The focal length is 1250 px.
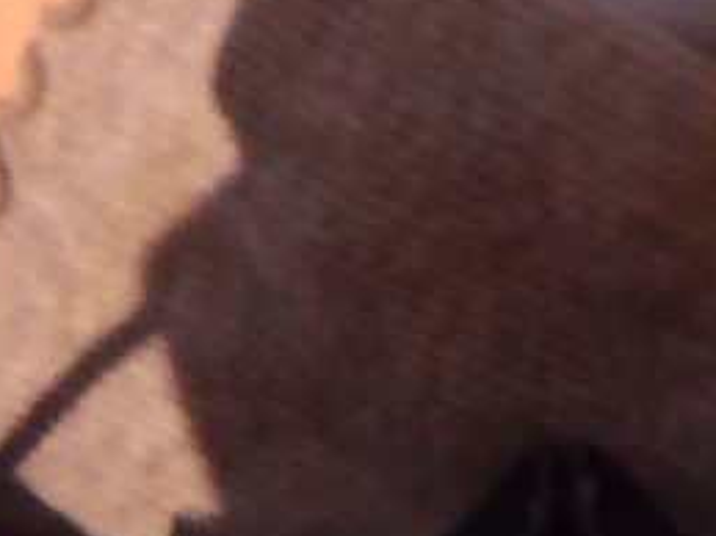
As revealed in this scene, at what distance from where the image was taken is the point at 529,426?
5.18 inches

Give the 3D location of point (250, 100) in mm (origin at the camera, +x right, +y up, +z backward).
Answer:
(-12, 19, -145)

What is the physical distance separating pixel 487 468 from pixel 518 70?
0.140 feet

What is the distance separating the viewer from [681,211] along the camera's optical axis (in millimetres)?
125

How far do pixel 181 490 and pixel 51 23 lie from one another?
0.061m

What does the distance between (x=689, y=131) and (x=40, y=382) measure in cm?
8.4

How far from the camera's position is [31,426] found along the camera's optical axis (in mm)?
158

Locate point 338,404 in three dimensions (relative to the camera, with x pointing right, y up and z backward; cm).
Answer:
(-0.2, -1.5, -14.0)

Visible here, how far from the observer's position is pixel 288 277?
0.142 metres

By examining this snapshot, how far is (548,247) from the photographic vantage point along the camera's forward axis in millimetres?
130

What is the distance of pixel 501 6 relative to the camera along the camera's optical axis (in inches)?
5.30

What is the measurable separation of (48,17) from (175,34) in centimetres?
2.1

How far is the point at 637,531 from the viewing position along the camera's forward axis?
10.8cm

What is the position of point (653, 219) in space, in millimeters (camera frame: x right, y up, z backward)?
(30, 5, -126)

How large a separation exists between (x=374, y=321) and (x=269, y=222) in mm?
17

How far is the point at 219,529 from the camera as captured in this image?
0.479 feet

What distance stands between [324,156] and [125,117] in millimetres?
29

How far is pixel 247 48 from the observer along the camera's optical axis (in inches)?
5.74
